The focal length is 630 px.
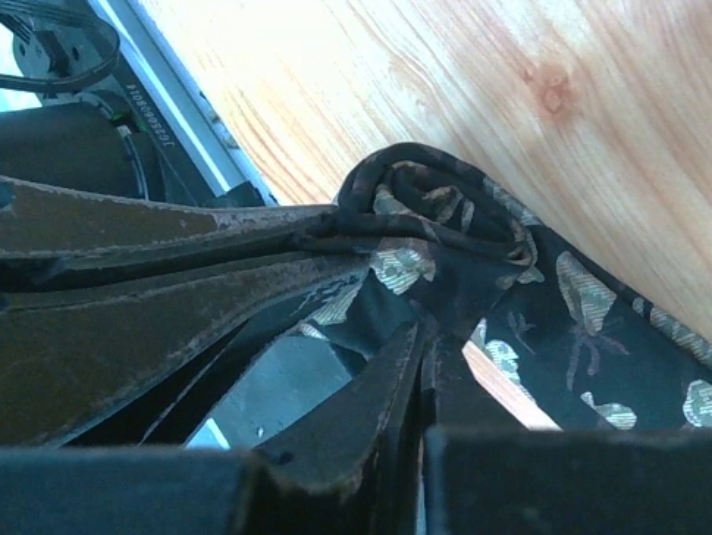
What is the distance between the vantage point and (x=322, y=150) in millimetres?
221

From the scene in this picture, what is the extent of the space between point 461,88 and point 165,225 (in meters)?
0.095

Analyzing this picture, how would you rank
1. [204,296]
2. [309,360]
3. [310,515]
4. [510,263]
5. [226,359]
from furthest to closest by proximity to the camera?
[309,360], [510,263], [226,359], [204,296], [310,515]

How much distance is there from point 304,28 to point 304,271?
11.0cm

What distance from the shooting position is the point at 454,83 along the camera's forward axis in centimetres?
17.3

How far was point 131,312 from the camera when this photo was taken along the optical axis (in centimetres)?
9.8

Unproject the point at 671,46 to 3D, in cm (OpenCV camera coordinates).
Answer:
(6.9, -4.8, 12.8)

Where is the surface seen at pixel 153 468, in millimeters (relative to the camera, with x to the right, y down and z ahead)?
(-11, 11, 35)

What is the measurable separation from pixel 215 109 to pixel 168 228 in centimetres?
15.8

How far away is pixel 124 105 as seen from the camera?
0.939 feet

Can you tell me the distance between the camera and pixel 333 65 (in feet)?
0.668

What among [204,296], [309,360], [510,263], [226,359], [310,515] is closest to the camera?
[310,515]

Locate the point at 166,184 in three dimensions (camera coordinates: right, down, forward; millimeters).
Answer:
(-79, -36, 283)

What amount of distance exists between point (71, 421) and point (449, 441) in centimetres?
6.2

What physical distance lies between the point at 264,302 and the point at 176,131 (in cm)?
18.4

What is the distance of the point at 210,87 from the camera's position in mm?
255

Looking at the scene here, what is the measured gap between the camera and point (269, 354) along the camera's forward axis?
0.286m

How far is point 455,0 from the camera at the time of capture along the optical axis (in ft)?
0.537

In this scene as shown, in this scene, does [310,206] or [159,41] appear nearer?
[310,206]

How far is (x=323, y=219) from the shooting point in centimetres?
14.3

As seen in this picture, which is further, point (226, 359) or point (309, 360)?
point (309, 360)

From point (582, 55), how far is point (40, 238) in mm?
118

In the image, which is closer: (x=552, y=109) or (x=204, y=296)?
(x=204, y=296)
